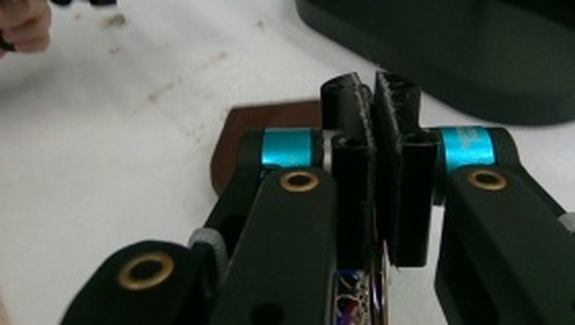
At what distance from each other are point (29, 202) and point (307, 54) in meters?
0.226

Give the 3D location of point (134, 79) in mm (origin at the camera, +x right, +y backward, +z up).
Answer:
(-128, -387, 71)

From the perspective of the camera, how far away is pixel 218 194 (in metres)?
0.262

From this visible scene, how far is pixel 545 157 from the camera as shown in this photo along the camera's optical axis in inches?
10.09

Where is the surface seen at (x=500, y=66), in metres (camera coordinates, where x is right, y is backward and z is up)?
(0.157, -0.311, 0.070)

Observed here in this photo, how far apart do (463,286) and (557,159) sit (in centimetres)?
22.5

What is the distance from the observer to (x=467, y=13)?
35.9 centimetres

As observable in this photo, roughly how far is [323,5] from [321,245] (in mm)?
383

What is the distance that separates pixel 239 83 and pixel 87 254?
0.530 ft

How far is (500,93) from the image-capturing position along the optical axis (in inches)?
10.18

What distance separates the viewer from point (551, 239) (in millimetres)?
59

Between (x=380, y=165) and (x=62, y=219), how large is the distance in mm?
267

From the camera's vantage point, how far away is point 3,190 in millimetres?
332

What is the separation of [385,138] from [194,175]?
22.5cm

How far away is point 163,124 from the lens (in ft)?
1.124

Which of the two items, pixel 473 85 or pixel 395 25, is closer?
pixel 473 85

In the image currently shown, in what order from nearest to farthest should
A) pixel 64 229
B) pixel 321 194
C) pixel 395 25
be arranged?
pixel 321 194 → pixel 64 229 → pixel 395 25

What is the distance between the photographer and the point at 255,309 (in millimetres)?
52

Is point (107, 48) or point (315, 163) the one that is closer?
point (315, 163)

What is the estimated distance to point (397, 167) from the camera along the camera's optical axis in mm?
86

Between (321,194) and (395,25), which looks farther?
(395,25)

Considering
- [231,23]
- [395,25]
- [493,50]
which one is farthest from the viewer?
[231,23]

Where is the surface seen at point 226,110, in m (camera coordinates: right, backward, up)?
(-0.044, -0.340, 0.040)
